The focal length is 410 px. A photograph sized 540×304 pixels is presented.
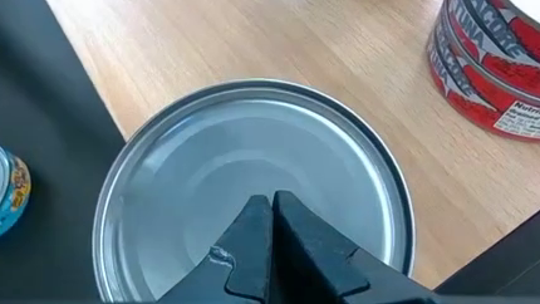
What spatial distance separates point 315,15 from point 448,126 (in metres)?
0.072

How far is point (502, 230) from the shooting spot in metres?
0.145

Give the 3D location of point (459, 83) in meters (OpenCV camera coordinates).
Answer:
(0.066, -0.024, 0.148)

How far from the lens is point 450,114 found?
0.160 metres

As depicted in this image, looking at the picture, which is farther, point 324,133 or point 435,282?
point 435,282

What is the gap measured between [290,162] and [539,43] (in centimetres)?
7.3

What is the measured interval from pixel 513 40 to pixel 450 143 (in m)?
0.048

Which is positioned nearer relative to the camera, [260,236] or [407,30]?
[260,236]

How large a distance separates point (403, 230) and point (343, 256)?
4.3 centimetres

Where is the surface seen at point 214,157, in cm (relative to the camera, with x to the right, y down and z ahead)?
(-1.6, 0.2, 11.3)

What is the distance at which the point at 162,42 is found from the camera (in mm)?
183

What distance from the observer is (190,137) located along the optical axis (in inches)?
4.41

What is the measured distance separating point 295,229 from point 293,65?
102 mm

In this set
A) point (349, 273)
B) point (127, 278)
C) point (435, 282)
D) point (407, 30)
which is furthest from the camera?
point (407, 30)

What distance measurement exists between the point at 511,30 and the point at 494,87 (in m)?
0.024

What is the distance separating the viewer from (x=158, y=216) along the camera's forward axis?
11.0 centimetres

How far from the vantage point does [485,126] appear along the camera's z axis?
0.153 metres

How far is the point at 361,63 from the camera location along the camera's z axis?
170 mm

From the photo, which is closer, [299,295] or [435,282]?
[299,295]

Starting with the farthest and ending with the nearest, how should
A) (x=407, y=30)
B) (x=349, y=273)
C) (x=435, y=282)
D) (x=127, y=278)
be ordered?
1. (x=407, y=30)
2. (x=435, y=282)
3. (x=127, y=278)
4. (x=349, y=273)

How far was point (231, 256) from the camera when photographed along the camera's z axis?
7.1cm

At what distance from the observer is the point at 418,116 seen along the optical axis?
0.161 m

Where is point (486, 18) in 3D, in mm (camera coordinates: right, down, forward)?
(62, -38, 120)
